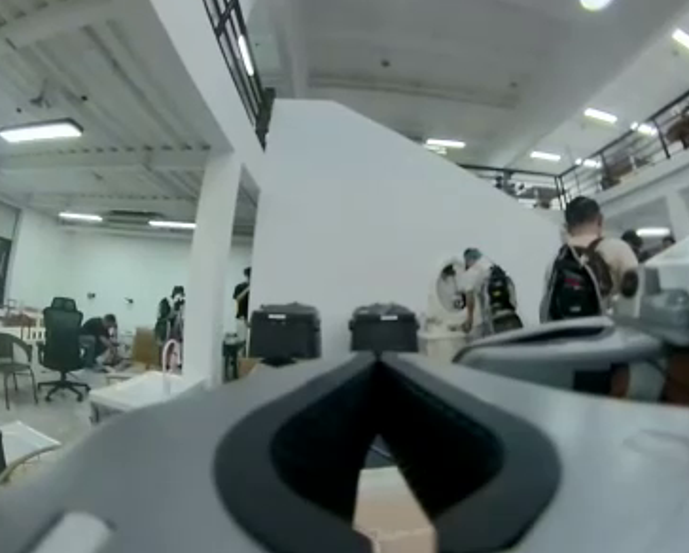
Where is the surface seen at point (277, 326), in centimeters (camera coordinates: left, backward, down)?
(53.3, -229.3, 40.6)

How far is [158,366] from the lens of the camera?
4.715 metres

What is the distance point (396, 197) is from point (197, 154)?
2.293 m

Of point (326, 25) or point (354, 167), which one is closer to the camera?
point (354, 167)

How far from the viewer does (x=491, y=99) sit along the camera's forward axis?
554.6 cm

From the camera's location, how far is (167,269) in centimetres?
504.4

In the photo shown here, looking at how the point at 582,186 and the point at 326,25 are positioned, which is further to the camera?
the point at 582,186

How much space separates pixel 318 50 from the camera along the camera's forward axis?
4.627 meters

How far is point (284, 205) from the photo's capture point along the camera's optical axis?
3131 mm

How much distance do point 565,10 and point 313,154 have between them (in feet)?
17.505

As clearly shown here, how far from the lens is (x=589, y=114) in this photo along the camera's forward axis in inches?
191.59

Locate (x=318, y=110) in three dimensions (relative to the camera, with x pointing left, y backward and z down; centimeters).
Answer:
(36.7, -326.9, -212.7)

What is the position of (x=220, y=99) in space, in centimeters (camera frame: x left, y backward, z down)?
(95.3, -175.8, -126.1)

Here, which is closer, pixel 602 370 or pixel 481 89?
pixel 602 370

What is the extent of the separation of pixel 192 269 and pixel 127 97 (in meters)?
1.535

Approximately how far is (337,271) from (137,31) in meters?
2.650

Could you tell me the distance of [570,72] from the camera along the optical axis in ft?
13.277

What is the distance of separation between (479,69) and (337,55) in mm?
3144

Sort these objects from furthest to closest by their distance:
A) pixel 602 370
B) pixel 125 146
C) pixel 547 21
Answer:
1. pixel 547 21
2. pixel 125 146
3. pixel 602 370

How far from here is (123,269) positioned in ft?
16.221

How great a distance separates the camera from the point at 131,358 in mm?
4735

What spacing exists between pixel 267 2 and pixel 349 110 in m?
2.081

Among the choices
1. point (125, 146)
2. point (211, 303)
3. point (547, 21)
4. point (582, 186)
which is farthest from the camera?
point (582, 186)
